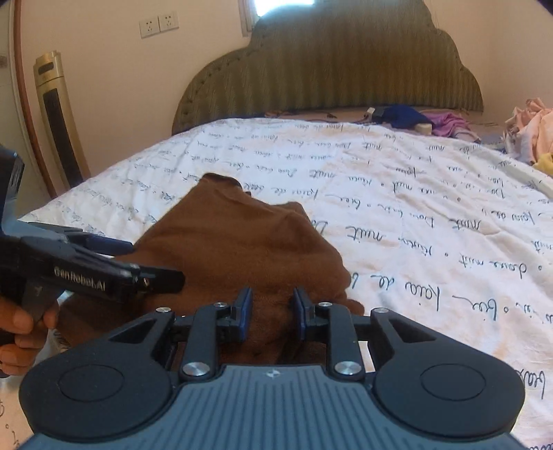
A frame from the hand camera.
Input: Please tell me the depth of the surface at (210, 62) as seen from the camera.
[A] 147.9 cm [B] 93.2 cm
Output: [B] 93.2 cm
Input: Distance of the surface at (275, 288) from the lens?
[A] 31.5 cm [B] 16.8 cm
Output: [B] 16.8 cm
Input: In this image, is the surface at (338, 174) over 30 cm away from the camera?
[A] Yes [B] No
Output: [A] Yes
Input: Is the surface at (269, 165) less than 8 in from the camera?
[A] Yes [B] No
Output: [B] No
